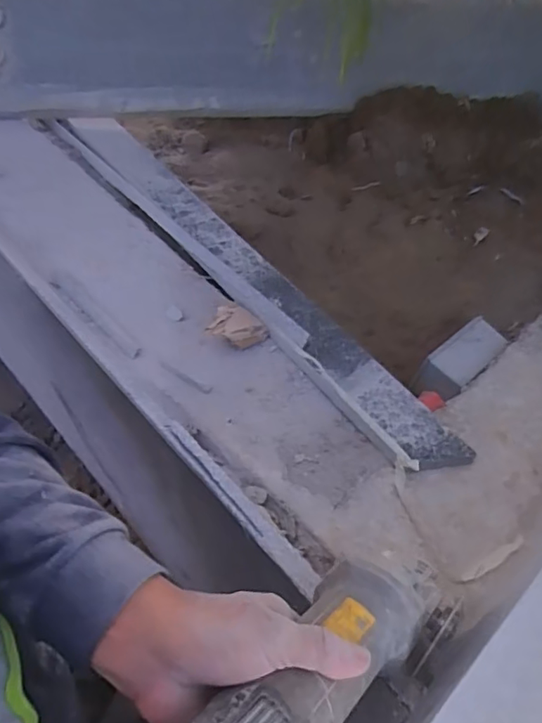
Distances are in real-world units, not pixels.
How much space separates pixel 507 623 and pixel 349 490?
18.6cm

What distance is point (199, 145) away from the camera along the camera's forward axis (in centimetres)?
94.8

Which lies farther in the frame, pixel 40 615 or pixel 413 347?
pixel 413 347

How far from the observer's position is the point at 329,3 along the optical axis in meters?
0.76

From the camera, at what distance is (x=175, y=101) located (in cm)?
88.0

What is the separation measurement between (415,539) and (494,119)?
2.675 ft

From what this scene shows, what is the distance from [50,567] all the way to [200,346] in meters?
0.34

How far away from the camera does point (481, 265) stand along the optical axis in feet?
2.62

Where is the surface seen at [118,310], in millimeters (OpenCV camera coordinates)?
(-177, -59, 620)

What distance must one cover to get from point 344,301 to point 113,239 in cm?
33.8

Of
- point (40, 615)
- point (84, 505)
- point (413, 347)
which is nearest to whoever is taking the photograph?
point (40, 615)

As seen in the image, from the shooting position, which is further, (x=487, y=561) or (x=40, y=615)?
(x=487, y=561)

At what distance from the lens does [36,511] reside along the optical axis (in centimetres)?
31.5

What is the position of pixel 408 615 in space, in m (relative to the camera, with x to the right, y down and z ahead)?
(0.091, 0.169, 0.347)

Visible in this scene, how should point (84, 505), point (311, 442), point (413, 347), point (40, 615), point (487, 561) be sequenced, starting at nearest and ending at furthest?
point (40, 615) < point (84, 505) < point (487, 561) < point (311, 442) < point (413, 347)

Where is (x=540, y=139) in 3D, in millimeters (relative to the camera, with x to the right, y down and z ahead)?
(514, -424, 974)

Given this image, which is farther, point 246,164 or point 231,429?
point 246,164

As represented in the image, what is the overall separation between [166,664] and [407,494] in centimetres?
29.6

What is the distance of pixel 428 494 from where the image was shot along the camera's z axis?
505 millimetres

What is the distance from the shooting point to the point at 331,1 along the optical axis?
0.76 meters

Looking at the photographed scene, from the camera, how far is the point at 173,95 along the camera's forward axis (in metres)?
0.87

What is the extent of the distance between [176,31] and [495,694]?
0.89 meters

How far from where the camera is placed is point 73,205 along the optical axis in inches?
29.33
